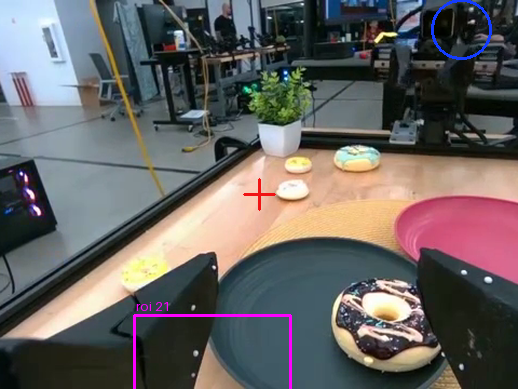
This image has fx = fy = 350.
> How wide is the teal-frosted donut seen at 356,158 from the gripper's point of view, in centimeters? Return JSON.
{"result_cm": 8.2}
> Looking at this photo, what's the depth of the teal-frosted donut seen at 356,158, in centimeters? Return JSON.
{"result_cm": 62.6}
